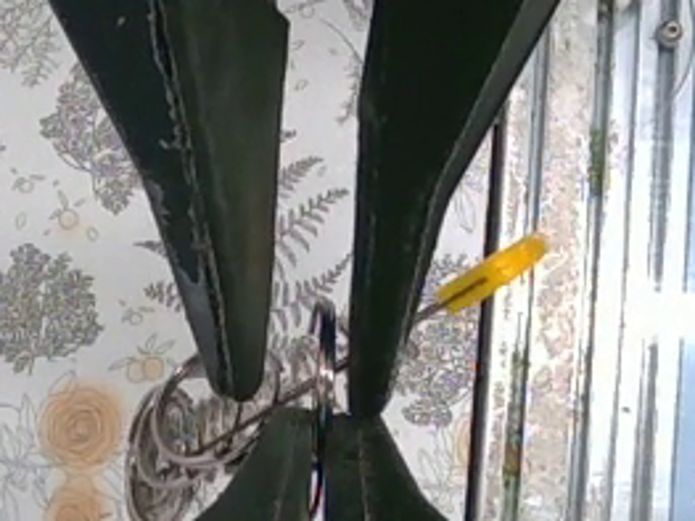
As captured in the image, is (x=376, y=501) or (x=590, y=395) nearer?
(x=376, y=501)

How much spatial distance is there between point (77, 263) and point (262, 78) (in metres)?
0.367

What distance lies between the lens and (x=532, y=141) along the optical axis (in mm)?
493

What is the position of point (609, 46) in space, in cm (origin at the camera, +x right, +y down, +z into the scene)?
(12.6, -10.3, 49.9)

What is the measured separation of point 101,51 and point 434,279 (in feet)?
1.269

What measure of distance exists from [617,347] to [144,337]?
0.726ft

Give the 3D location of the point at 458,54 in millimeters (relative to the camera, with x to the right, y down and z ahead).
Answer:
(11, -20, 99)

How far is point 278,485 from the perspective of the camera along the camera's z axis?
0.107m

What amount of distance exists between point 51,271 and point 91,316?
0.094ft

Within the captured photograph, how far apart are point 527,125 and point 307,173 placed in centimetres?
10.7

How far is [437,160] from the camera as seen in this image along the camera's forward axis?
4.30 inches

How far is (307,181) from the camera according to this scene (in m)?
0.490

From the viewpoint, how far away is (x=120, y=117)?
0.112 m

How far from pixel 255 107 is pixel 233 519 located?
0.056m

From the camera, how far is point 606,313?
19.01 inches

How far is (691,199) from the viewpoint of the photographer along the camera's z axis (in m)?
0.490

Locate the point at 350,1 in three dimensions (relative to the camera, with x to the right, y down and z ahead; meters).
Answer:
(0.001, -0.124, 0.500)

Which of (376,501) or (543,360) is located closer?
(376,501)

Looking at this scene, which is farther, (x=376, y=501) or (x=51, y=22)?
(x=51, y=22)

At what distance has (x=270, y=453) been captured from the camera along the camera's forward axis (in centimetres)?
11.8

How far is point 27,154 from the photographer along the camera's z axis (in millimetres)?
490
